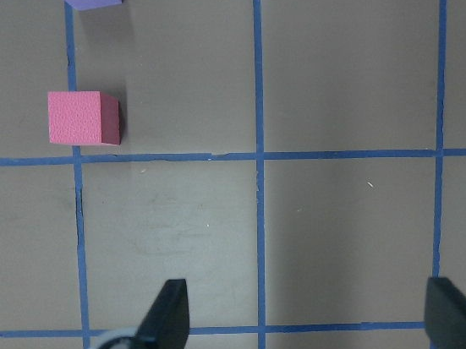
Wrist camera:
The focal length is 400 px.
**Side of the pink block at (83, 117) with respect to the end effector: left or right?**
Left, judging by the image.

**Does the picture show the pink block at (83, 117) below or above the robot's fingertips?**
In the picture, the pink block at (83, 117) is above the robot's fingertips.

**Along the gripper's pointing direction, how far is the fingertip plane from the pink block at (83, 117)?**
Approximately 30.9 centimeters.

